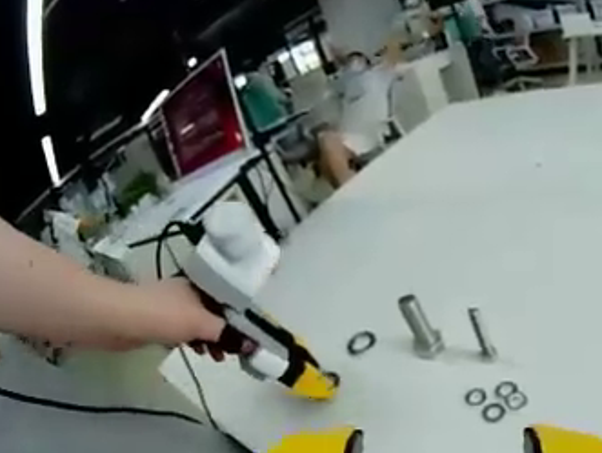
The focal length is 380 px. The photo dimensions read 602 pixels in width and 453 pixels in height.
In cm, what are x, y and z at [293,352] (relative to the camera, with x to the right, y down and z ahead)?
(-1.1, 11.6, 35.0)

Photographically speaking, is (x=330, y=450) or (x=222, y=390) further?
(x=222, y=390)

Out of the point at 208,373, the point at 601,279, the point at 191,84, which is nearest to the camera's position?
the point at 601,279

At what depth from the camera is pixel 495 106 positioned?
99.7 cm

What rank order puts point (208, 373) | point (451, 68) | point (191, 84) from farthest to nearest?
point (451, 68), point (191, 84), point (208, 373)

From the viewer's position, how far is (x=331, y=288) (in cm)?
54.9

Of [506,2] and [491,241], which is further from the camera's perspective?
[506,2]

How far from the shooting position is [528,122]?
0.759 metres

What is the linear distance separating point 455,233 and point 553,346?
0.847ft

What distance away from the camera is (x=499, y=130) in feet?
2.623

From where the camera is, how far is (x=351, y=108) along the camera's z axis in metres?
2.824

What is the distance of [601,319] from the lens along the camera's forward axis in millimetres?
256

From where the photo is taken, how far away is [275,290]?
640 mm

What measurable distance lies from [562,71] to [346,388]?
531.5cm

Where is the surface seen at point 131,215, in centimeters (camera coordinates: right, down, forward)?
(-156.8, -12.4, 327.6)

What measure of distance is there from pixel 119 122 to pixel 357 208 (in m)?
6.080

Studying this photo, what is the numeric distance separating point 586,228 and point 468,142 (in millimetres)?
493

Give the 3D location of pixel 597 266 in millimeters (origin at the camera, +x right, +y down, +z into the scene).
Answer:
(300, 38, 308)

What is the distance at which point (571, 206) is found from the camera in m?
0.415

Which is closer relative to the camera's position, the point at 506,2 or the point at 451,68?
the point at 451,68

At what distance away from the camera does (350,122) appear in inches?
111.63

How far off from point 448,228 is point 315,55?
5753 mm

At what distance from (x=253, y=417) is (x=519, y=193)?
1.581 ft
